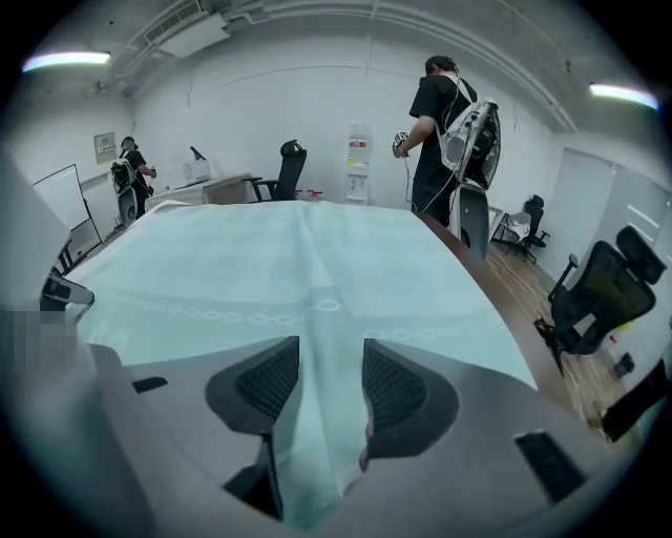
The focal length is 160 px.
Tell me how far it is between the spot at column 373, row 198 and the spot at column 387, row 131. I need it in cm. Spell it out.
eighty-seven centimetres
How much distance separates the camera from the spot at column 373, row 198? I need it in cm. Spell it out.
two hundred two centimetres
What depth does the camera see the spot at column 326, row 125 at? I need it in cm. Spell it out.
one hundred fifty-six centimetres
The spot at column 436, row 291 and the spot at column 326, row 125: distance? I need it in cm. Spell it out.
two hundred twenty-one centimetres
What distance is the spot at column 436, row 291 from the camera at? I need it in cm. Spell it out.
seventeen centimetres
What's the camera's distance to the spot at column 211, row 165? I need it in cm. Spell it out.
one hundred eighty-one centimetres
